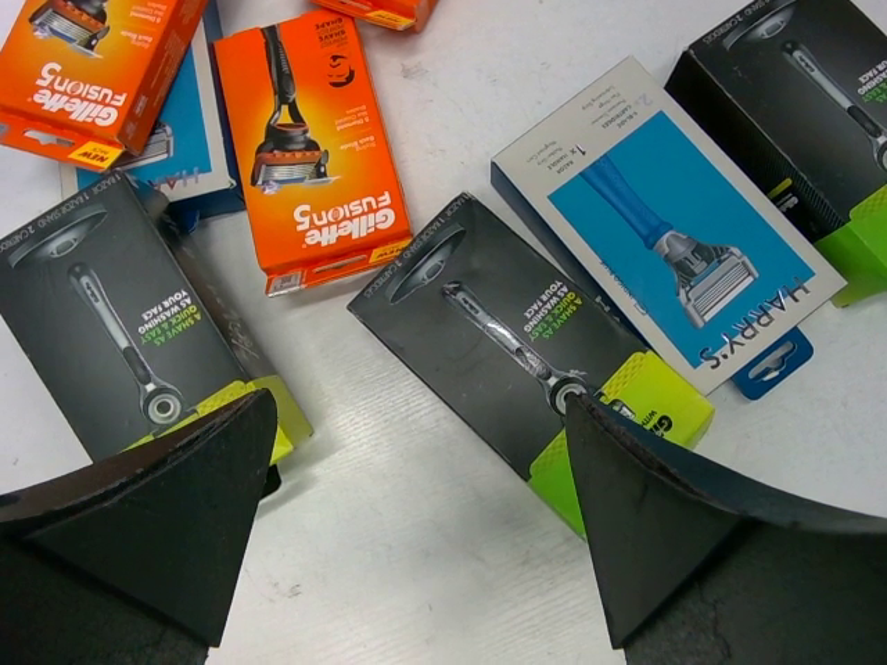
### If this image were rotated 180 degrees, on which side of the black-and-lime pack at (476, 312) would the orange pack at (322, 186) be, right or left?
Right.

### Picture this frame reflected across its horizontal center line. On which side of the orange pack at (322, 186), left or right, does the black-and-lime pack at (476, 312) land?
Right.

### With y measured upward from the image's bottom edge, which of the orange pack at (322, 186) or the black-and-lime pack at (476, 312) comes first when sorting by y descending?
The orange pack.

